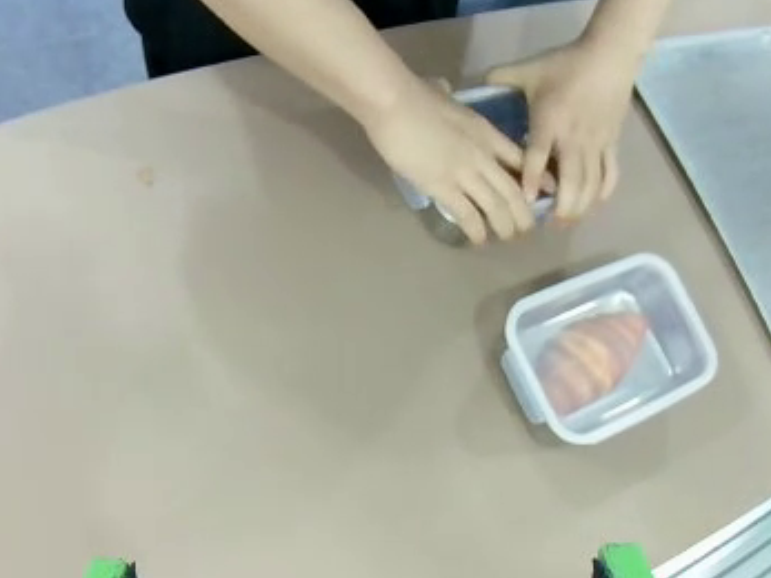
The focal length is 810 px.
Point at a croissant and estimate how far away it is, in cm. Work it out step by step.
Position in the image: (585, 361)
Edges: (577, 324), (612, 388)
Span in pixels = √((612 - 577)² + (388 - 324)²) = 73 px
Real span ≈ 6.5 cm
Distance = focal length · real span / span in pixels = 810 · 6.5 / 73 = 72.1 cm
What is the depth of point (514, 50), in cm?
83.0
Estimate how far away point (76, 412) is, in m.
0.617
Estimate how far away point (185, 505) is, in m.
0.613
